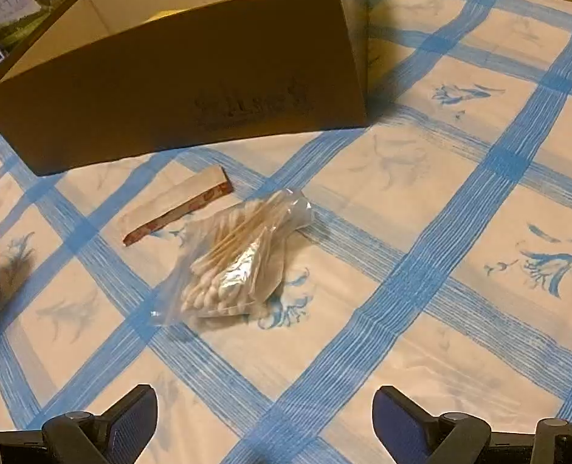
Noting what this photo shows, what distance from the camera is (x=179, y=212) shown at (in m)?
0.318

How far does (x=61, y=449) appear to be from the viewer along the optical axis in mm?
70

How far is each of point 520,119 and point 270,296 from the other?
21.7 centimetres

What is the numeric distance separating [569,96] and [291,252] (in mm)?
249

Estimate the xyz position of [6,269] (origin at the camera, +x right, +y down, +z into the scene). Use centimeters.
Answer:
(-24.8, 2.8, 35.0)

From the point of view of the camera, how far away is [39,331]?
0.293m

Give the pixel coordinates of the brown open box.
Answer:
(194, 71)

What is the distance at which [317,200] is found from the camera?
0.295 meters

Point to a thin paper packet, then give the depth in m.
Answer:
(179, 212), 0.318 m

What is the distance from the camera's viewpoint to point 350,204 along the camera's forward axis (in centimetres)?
28.5

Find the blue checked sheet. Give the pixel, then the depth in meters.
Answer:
(479, 242), 0.241 meters

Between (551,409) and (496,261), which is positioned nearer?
(551,409)

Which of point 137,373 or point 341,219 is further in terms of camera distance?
point 341,219

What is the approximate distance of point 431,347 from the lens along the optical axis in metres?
0.212

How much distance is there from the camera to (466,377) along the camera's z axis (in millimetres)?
197

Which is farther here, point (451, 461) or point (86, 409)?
point (86, 409)

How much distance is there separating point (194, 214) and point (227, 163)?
0.050m

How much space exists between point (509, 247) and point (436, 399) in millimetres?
97

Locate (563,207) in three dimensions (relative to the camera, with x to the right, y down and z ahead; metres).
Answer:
(0.167, -0.019, 0.238)

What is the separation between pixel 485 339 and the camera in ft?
0.675
